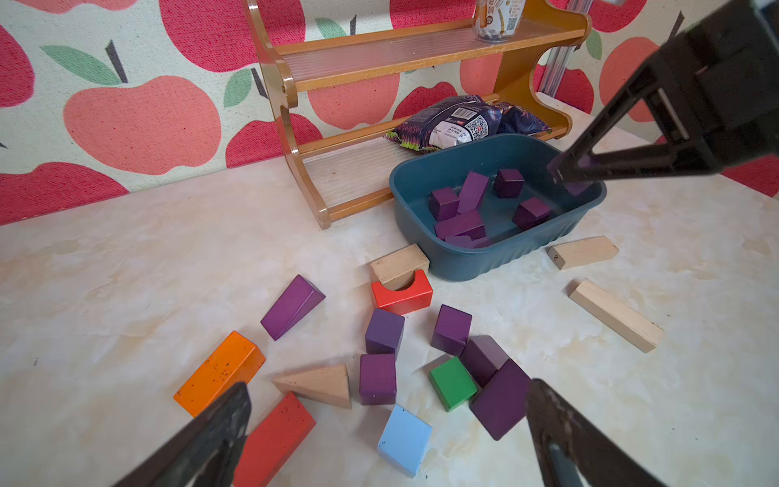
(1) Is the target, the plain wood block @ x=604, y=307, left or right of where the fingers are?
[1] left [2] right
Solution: 2
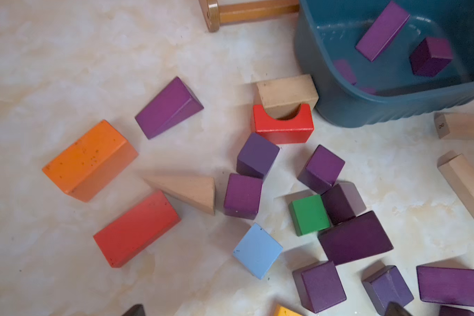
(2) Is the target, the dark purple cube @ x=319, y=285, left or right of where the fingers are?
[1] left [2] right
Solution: 2
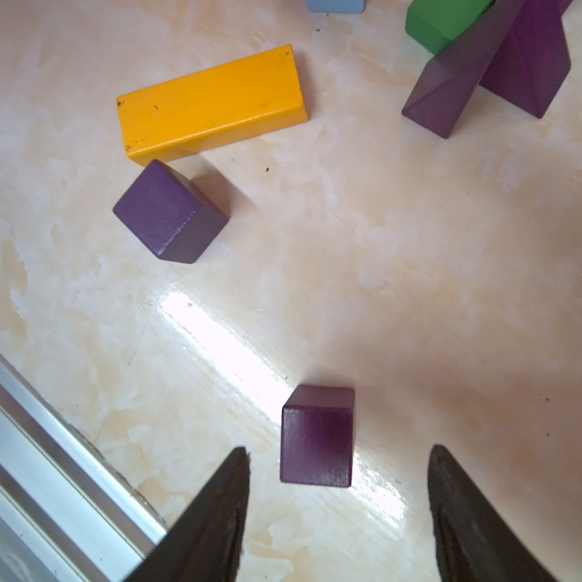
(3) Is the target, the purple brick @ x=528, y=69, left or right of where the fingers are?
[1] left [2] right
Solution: 2
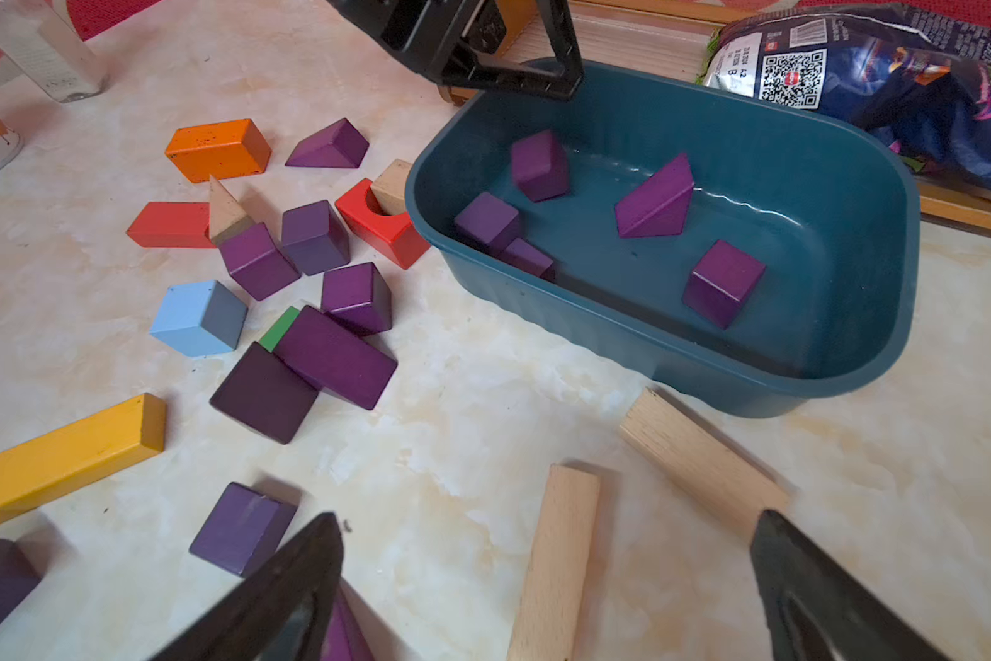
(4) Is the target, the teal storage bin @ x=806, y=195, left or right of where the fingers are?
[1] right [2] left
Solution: 1
